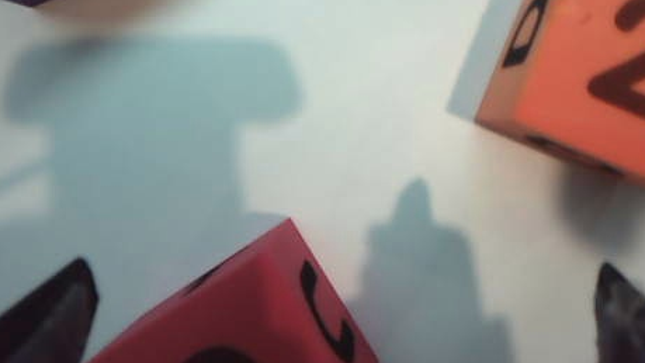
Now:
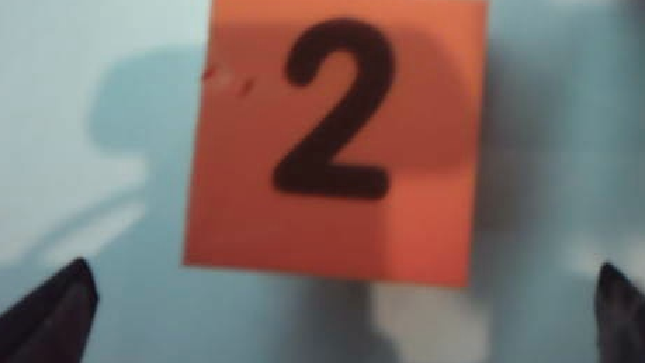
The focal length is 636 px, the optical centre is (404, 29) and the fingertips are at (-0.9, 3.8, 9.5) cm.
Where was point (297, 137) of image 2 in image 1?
[612, 63]
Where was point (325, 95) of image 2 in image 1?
[638, 43]
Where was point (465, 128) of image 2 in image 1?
out of view
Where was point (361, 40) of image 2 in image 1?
out of view
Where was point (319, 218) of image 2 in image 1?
[614, 122]
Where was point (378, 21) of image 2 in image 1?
out of view
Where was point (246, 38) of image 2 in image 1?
out of view
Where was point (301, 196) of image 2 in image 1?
[605, 103]
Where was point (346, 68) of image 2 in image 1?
out of view
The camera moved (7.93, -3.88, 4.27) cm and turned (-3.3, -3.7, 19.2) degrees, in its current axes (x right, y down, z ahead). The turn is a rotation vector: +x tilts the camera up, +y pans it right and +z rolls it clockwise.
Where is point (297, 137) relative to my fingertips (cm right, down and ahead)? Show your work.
Match in image 1: (612, 63)
Lens distortion: small
Without the rotation = (612, 63) rotated by (3.3, 3.7, -19.2) degrees = (652, -52)
Shift in x = 652 − 297 = 355 px
Pixels from centre = 652 − 404 = 248 px
Depth = (focal length × move right − pixels from centre × move ahead) / shift = (636 × 7.93 − 248 × 4.27) / 355 = (5043.48 − 1058.96) / 355 = 3984.52 / 355 = 11.2 cm
Right of the camera = (x − centre x) × depth / focal length = (297 − 404) × 11.2 / 636 = -1.9 cm
Down from the camera = (y − centre y) × depth / focal length = (137 − 29) × 11.2 / 636 = 1.9 cm
From the fingertips = (right, down, depth) − fingertips = (-1.9, 1.9, 11.2) − (-0.9, 3.8, 9.5) = (-1.0, -1.9, 1.7) cm
If I closed now, would that point be between the fingertips? no
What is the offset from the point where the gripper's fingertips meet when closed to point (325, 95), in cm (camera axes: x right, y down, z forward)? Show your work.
Match in image 1: (638, 43)
Lens distortion: small
Without the rotation = (638, 43) rotated by (3.3, 3.7, -19.2) degrees = (671, -80)
Shift in x = 671 − 325 = 346 px
Pixels from centre = 671 − 404 = 267 px
Depth = (focal length × move right − pixels from centre × move ahead) / shift = (636 × 7.93 − 267 × 4.27) / 346 = (5043.48 − 1140.09) / 346 = 3903.39 / 346 = 11.3 cm
Right of the camera = (x − centre x) × depth / focal length = (325 − 404) × 11.3 / 636 = -1.4 cm
Down from the camera = (y − centre y) × depth / focal length = (95 − 29) × 11.3 / 636 = 1.2 cm
From the fingertips = (right, down, depth) − fingertips = (-1.4, 1.2, 11.3) − (-0.9, 3.8, 9.5) = (-0.5, -2.6, 1.8) cm
If I closed now, would that point be between the fingertips? no
